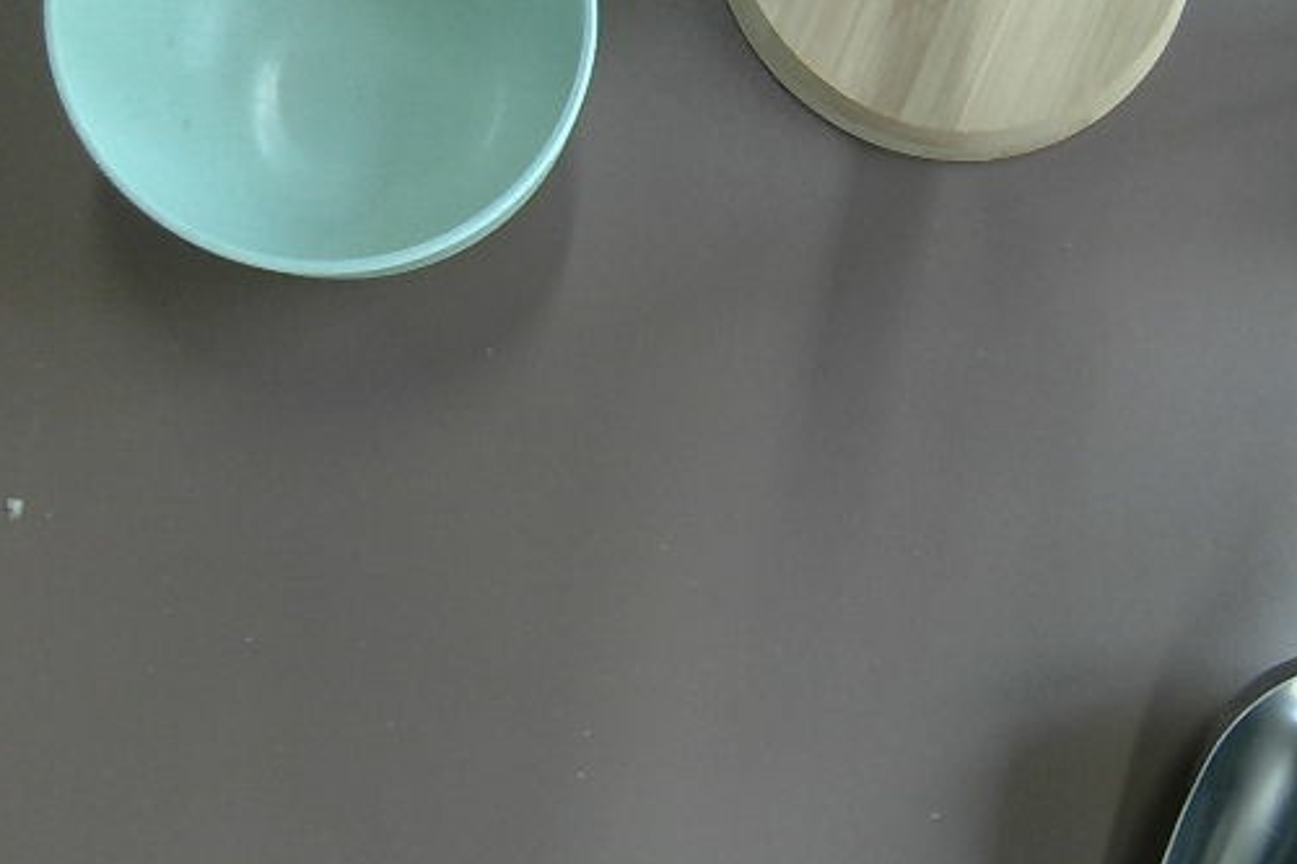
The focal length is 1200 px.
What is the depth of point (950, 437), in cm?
36.3
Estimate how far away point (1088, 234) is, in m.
0.37
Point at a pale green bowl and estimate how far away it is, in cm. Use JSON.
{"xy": [335, 94], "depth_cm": 34.4}
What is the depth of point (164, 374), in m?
0.34
